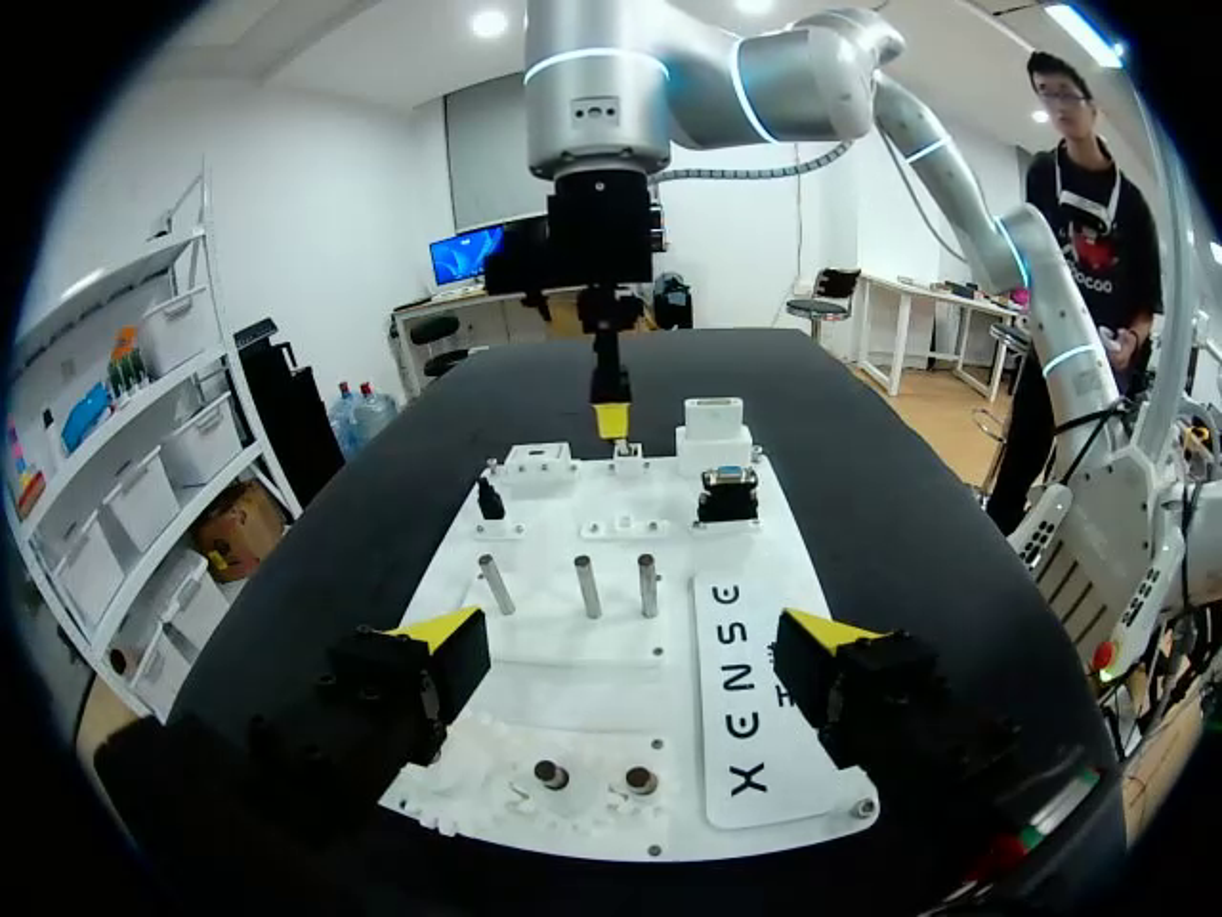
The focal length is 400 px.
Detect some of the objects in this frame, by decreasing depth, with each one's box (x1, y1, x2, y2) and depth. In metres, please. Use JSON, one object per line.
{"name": "computer monitor", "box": [430, 225, 504, 288], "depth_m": 2.431}
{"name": "black stool", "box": [787, 267, 861, 340], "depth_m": 2.178}
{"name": "black stool", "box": [411, 315, 470, 378], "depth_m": 1.998}
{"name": "black plastic part", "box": [477, 476, 506, 522], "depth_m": 0.263}
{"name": "black plastic part", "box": [697, 470, 758, 523], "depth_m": 0.246}
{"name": "metal peg", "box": [479, 554, 516, 615], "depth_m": 0.190}
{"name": "metal peg", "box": [638, 554, 659, 619], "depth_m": 0.185}
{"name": "metal peg", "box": [575, 556, 601, 619], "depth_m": 0.184}
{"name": "white assembly board", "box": [382, 443, 878, 862], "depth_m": 0.163}

